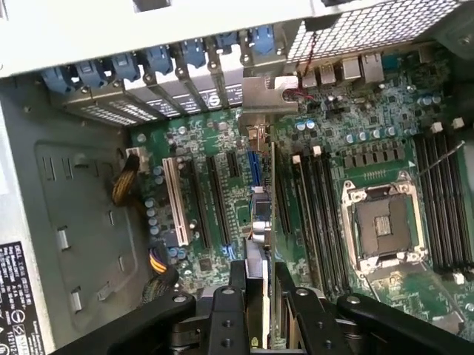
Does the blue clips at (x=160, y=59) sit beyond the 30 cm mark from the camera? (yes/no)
No.
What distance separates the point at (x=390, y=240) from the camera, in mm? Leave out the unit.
287
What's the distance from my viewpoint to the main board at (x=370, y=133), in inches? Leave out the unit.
11.2
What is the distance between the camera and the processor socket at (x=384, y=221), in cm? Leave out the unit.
28.8
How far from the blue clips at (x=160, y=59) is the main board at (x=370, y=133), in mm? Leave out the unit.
212
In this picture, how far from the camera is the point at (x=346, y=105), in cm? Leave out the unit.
28.4
